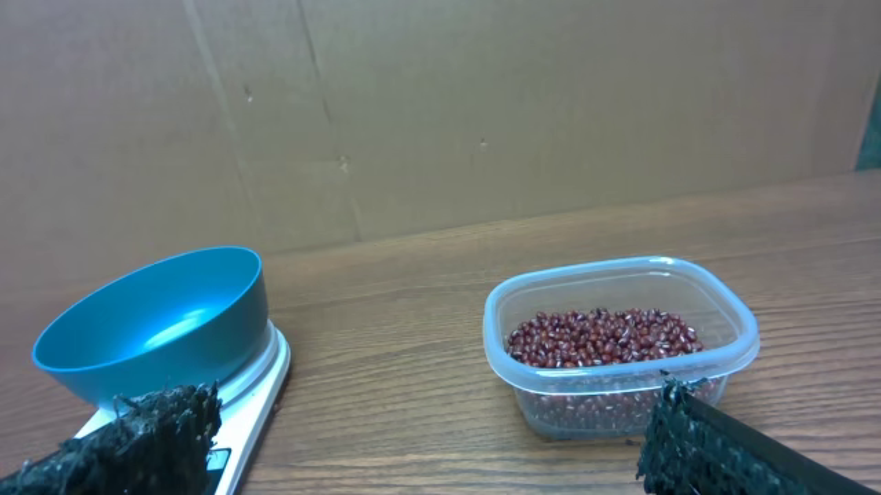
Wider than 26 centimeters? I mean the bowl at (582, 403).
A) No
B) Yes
A
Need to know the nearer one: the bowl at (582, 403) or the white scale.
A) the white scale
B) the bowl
B
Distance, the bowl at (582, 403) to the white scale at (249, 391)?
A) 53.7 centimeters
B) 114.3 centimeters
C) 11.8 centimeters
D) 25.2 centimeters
D
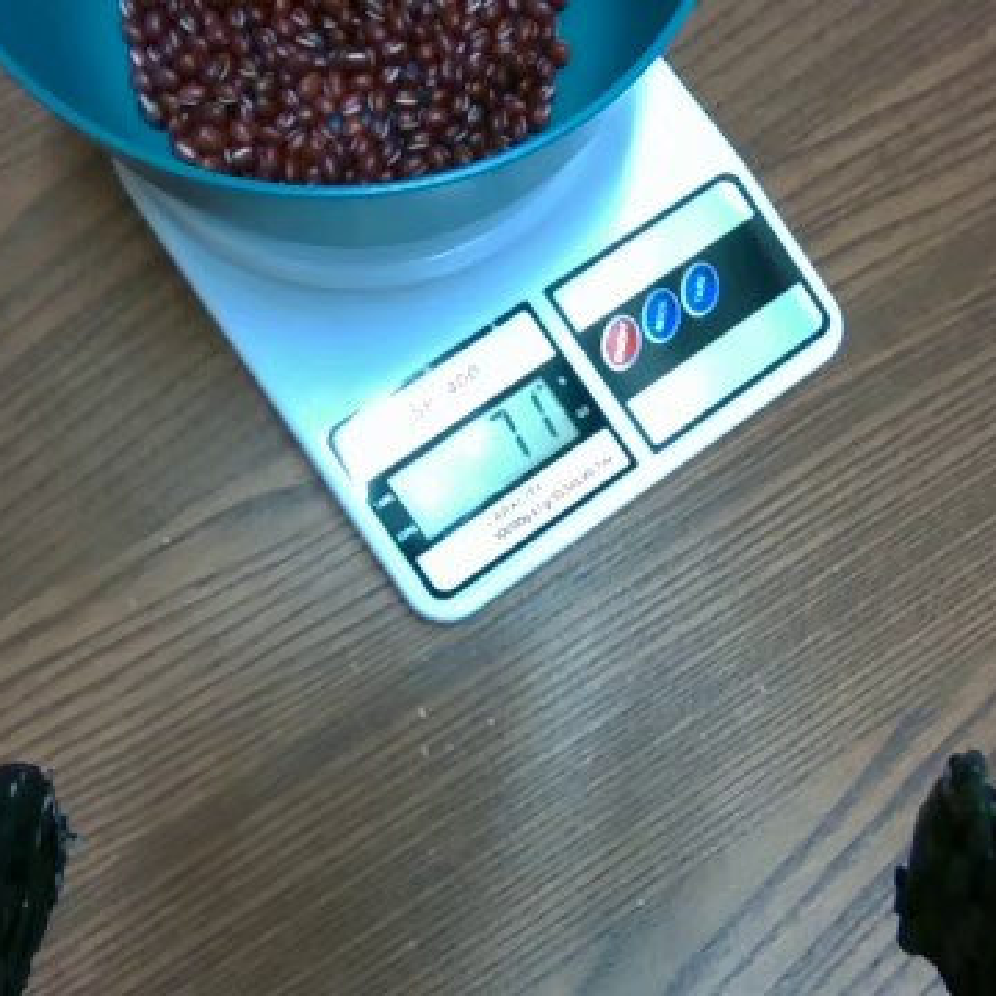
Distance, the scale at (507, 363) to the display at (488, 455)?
2.6 centimeters
